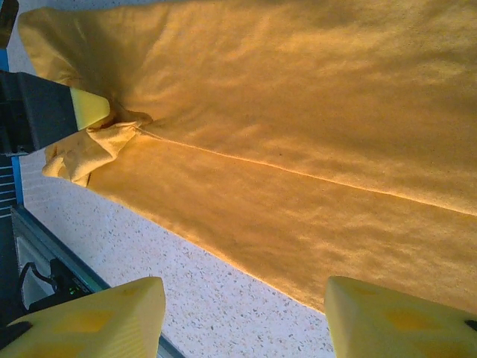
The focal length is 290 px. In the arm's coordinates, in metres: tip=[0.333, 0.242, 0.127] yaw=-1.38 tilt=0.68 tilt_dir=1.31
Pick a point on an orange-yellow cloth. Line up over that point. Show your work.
Orange-yellow cloth: at (297, 136)
Spot straight below the gripper: (349, 210)
Error right in the picture ≈ -0.036 m
Error up in the picture ≈ 0.046 m
Picture right, in the arm's axes = (cos(yaw), sin(yaw)) = (cos(-1.38), sin(-1.38)) = (0.190, -0.982)
Picture up, in the arm's axes = (-sin(yaw), cos(yaw)) = (0.982, 0.190)
Move = error right · picture right + error up · picture up = -0.036 · (0.190, -0.982) + 0.046 · (0.982, 0.190) = (0.038, 0.044) m
Goal = tip + move = (0.333, 0.242) + (0.038, 0.044) = (0.371, 0.286) m
Distance to move = √(0.038² + 0.044²) = 0.058 m
Lined up to begin with (within 0.02 m)? 0.058 ≥ 0.02, so no
